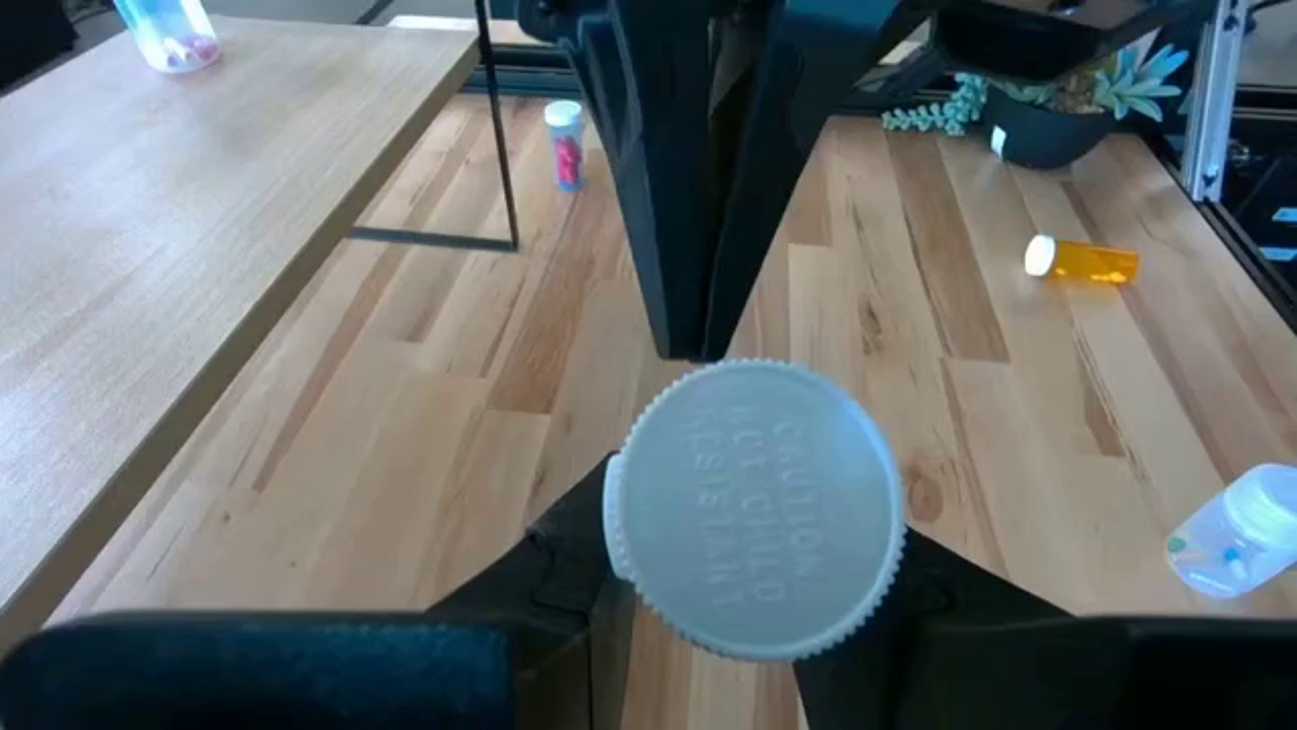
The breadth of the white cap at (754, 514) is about 2.7 cm.
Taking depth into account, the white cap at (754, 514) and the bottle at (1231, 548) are 33.2 cm apart.
